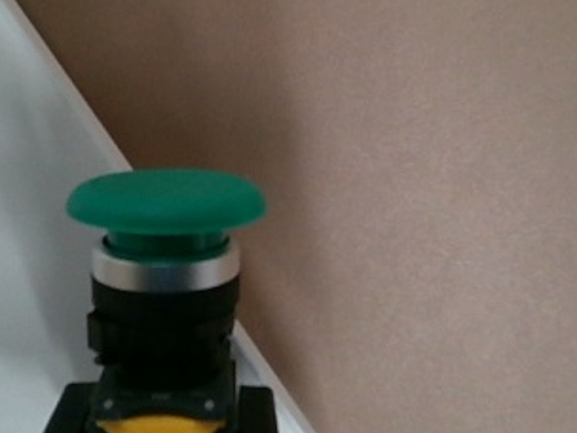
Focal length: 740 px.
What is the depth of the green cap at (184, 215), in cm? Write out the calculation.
True size ≈ 3.6 cm
Endpoints: (71, 215), (260, 215)
Size in pixels = 260 - 71 = 189 px
Distance from the camera = focal length * true size / size in pixels = 740 * 3.6 / 189 = 14.1 cm
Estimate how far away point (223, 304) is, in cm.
13.8
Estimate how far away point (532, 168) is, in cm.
23.4
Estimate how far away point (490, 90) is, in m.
0.234
